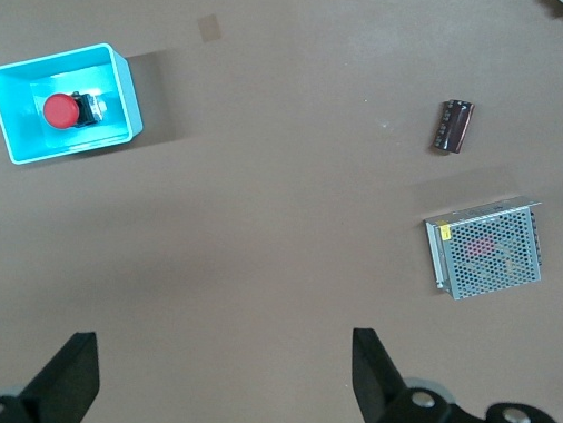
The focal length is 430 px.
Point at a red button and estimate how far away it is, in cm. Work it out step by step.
Position in the image: (59, 106)
Edges: (43, 111), (78, 111)
Size in the image = 78 - 43 = 35 px
Actual size ≈ 3.7 cm
Distance = focal length × actual size / size in the image = 430 × 3.7 / 35 = 45.5 cm
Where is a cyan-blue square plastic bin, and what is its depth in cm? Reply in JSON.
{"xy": [97, 71], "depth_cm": 53.3}
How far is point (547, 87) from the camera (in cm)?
52.5
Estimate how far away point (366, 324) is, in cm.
58.1
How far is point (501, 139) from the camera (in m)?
0.538
